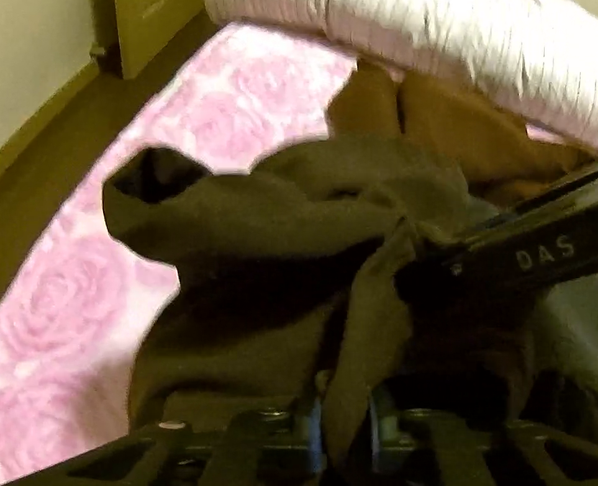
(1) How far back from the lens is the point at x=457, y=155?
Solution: approx. 487 mm
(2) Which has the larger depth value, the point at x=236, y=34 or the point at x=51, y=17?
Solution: the point at x=51, y=17
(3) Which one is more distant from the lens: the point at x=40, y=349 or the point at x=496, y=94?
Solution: the point at x=496, y=94
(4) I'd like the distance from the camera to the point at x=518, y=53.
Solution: approx. 603 mm
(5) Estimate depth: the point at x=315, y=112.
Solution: approx. 575 mm
